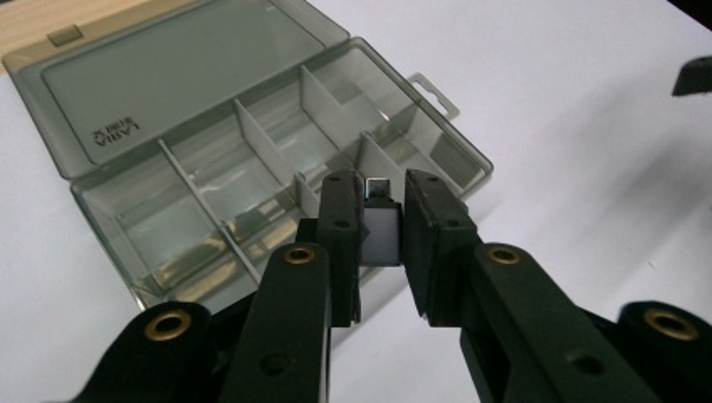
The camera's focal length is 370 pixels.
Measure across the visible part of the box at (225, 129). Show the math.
Actual size: about 19.6 cm
Edge pixels: (76, 199), (380, 57)
Apparent size = sqrt((380 - 76)^2 + (199 - 57)^2) = 336 px
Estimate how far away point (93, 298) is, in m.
0.20
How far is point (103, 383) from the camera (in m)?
0.05
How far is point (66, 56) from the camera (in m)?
0.26
